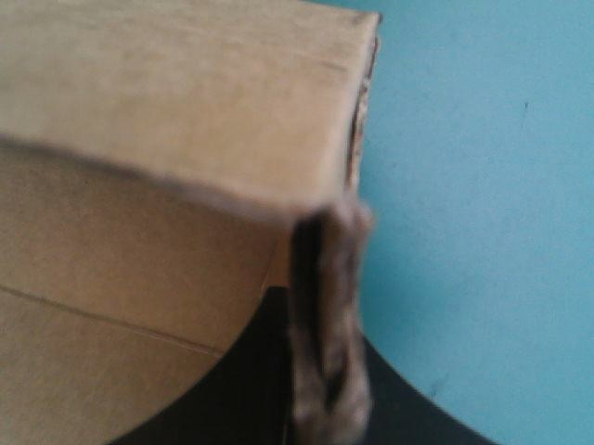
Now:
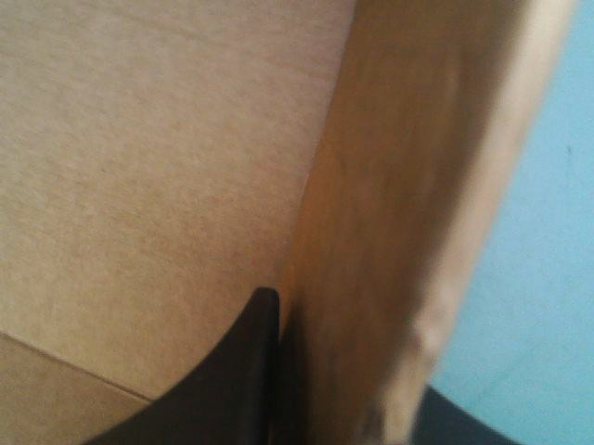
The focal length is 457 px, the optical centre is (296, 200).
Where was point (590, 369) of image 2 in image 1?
[494, 280]
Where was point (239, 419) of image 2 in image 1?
on the gripper
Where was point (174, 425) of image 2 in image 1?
on the gripper
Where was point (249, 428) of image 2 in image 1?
on the gripper
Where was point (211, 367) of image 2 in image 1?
on the gripper
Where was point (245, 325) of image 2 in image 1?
on the gripper
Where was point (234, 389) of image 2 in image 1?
on the gripper
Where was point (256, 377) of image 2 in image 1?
on the gripper
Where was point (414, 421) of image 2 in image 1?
on the gripper
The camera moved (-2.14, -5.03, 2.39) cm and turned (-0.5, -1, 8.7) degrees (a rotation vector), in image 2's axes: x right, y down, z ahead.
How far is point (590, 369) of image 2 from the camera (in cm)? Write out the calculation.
In image 1: (494, 280)
Lens distortion: small
Corrected for the turn = (494, 280) rotated by (0.5, 1, -8.7) degrees = (513, 245)
Disparity in y = 245 − 369 = -124 px
Pixels from centre = 245 − 200 = 45 px
Depth = (focal length × move down − pixels from centre × move ahead) / disparity = (457 × (-5.03) − 45 × 2.39) / (-124) = (-2298.71 − 107.55) / (-124) = -2406.26 / (-124) = 19.4 cm
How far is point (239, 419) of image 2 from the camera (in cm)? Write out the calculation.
In image 1: it moves with the camera, so can't triangulate
Depth ≈ 6.4 cm
